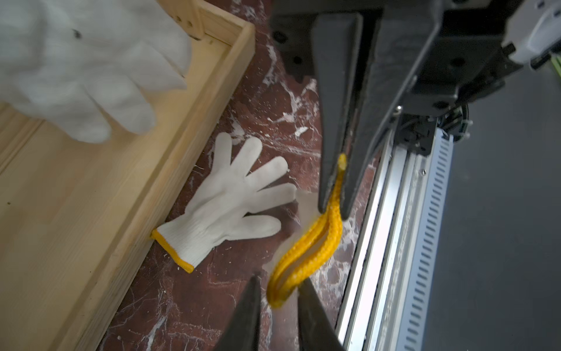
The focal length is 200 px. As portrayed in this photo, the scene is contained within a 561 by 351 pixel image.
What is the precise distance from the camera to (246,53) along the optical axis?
0.343m

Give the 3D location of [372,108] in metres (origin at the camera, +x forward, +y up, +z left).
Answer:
(0.078, 0.024, -0.037)

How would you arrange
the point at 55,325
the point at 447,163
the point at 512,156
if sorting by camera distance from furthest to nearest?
1. the point at 512,156
2. the point at 447,163
3. the point at 55,325

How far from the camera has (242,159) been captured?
0.320m

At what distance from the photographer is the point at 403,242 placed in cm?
33.1

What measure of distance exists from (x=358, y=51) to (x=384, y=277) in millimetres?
336

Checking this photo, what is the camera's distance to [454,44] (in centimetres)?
8.8

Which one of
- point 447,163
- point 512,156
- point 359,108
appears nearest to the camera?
point 359,108

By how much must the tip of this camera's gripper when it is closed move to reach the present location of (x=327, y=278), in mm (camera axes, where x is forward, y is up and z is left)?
(207, -98, -74)

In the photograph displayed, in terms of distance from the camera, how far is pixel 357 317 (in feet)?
0.965

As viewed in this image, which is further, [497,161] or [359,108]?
[497,161]

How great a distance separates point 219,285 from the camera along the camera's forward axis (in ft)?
0.915

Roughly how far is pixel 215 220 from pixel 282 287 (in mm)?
205

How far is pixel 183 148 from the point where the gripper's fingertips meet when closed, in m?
0.230

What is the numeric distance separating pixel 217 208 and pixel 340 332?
0.246 metres

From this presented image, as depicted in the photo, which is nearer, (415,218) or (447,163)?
(415,218)

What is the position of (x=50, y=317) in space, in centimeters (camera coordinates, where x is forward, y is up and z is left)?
(24.1, -16.5, 28.1)

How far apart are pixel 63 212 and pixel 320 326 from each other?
0.370 m

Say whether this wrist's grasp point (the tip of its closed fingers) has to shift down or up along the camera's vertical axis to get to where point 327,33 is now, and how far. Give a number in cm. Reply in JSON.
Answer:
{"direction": "up", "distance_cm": 10.5}

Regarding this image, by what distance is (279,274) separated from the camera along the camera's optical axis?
0.299ft

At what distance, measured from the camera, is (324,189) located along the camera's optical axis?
89 millimetres

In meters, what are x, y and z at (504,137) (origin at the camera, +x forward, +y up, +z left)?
(0.414, 0.074, -0.474)

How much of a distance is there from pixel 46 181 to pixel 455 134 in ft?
2.292

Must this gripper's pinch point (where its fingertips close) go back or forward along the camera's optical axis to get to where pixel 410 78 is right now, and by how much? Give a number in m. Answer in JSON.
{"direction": "back", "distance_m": 0.021}

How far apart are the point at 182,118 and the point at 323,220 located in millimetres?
313

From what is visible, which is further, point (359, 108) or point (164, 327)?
point (164, 327)

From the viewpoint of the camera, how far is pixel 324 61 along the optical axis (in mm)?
83
